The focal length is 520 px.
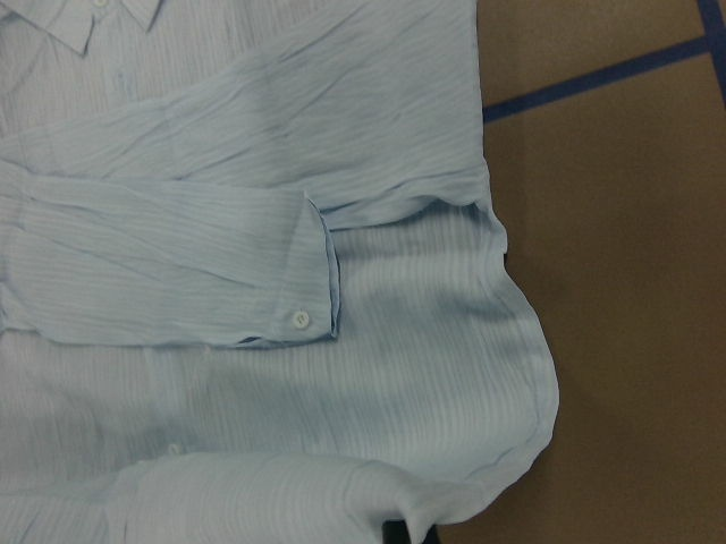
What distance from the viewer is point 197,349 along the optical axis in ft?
1.293

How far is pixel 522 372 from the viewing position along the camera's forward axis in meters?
0.322

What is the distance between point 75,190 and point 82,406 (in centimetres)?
17.8

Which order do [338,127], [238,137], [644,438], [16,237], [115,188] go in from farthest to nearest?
[16,237]
[115,188]
[238,137]
[338,127]
[644,438]

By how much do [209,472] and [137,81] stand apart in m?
0.318

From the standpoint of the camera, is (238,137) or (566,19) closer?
(566,19)

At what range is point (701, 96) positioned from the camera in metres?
0.294

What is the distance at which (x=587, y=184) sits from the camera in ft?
1.026

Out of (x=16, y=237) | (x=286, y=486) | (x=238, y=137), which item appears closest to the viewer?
(x=286, y=486)

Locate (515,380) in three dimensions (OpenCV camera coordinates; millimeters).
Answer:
(93, 68, 323)

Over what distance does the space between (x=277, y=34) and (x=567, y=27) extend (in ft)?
0.644

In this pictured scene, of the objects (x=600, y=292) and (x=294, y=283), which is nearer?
(x=600, y=292)

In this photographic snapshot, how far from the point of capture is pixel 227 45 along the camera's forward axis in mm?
390

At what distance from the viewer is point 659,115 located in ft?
0.986

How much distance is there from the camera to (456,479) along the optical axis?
33.3 cm

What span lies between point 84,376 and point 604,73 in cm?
44.1

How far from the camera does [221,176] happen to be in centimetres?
39.1

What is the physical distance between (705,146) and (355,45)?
0.733 ft

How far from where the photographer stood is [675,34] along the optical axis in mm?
298

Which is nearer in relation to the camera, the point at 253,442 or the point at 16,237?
the point at 253,442

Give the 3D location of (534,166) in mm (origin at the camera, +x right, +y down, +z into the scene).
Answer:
(105, -64, 322)

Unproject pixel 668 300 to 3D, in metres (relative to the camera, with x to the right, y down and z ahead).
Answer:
(0.174, 0.017, 0.299)

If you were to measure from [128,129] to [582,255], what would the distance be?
350mm
